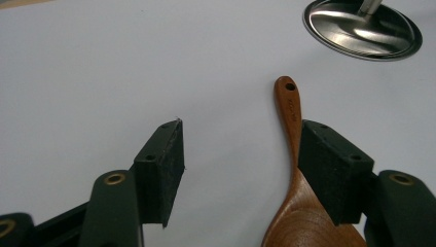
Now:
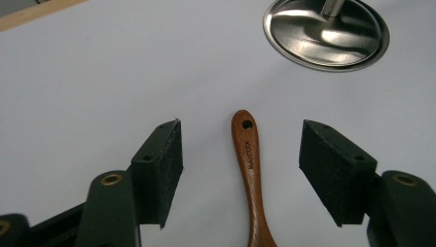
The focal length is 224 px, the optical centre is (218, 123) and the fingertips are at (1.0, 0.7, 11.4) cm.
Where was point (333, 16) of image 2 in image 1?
[370, 14]
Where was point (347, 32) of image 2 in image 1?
[381, 32]
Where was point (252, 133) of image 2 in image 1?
[294, 93]
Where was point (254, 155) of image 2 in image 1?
[297, 111]
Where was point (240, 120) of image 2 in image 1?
[283, 83]
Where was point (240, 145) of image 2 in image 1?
[283, 102]
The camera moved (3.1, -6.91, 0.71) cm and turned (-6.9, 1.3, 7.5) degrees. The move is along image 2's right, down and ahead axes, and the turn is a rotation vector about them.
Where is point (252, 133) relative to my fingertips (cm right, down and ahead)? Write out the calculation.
Match in image 1: (294, 93)
Lens distortion: small
With the camera's turn undone = (294, 93) rotated by (6.9, -1.3, -7.5) degrees = (284, 56)
Disparity in y = 56 − 133 = -77 px
Pixels from centre = 56 − 123 = -67 px
Depth = (focal length × move down − pixels from centre × move ahead) / disparity = (224 × (-6.91) − (-67) × 0.71) / (-77) = (-1547.84 − (-47.57)) / (-77) = -1500.27 / (-77) = 19.5 cm
Right of the camera = (x − centre x) × depth / focal length = (252 − 218) × 19.5 / 224 = 3.0 cm
Down from the camera = (y − centre y) × depth / focal length = (133 − 123) × 19.5 / 224 = 0.9 cm
Offset = (right, down, depth) − fingertips = (3.0, 0.9, 19.5) − (1.0, 0.7, 11.4) = (2.0, 0.2, 8.1) cm
Is that point where the fingertips would close? no
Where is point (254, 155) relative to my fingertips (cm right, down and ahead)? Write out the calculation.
Match in image 1: (297, 111)
Lens distortion: small
With the camera's turn undone = (297, 111) rotated by (6.9, -1.3, -7.5) degrees = (289, 74)
Disparity in y = 74 − 155 = -81 px
Pixels from centre = 74 − 123 = -49 px
Depth = (focal length × move down − pixels from centre × move ahead) / disparity = (224 × (-6.91) − (-49) × 0.71) / (-81) = (-1547.84 − (-34.79)) / (-81) = -1513.05 / (-81) = 18.7 cm
Right of the camera = (x − centre x) × depth / focal length = (254 − 218) × 18.7 / 224 = 3.0 cm
Down from the camera = (y − centre y) × depth / focal length = (155 − 123) × 18.7 / 224 = 2.7 cm
Offset = (right, down, depth) − fingertips = (3.0, 2.7, 18.7) − (1.0, 0.7, 11.4) = (2.0, 2.0, 7.3) cm
Is that point where the fingertips would close? no
